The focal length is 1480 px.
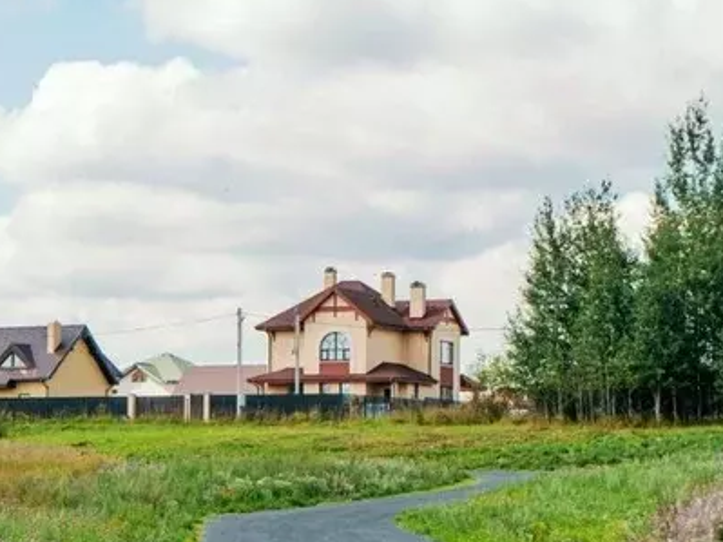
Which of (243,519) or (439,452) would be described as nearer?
(243,519)

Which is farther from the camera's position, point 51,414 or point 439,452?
point 51,414

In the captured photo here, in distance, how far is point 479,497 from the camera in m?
35.1

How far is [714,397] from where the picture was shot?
70.5 metres

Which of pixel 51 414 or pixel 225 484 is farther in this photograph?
pixel 51 414

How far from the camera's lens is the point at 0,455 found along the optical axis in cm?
4479

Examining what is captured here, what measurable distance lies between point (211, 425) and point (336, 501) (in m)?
32.3

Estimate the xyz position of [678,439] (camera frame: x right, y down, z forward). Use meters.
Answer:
(12.42, 6.59, 57.06)

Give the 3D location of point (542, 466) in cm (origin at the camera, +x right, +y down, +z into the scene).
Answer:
(637, 688, 5130)

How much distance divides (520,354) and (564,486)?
4046 cm

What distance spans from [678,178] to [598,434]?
57.7 feet

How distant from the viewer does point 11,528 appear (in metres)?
22.0

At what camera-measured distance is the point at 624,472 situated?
38.5m

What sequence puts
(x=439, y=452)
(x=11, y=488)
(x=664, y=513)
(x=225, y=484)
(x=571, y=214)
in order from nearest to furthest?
(x=664, y=513), (x=11, y=488), (x=225, y=484), (x=439, y=452), (x=571, y=214)

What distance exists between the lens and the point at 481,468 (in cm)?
5236

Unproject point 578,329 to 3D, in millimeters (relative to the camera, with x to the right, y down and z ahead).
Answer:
(10553, 2827, 71268)

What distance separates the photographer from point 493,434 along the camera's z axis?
210 feet

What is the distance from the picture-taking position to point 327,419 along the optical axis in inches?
2886

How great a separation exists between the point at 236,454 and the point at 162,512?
19547 mm

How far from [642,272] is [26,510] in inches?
1911

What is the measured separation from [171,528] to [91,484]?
7.03 meters

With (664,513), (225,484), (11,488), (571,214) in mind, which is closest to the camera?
(664,513)

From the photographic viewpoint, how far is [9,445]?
56202mm
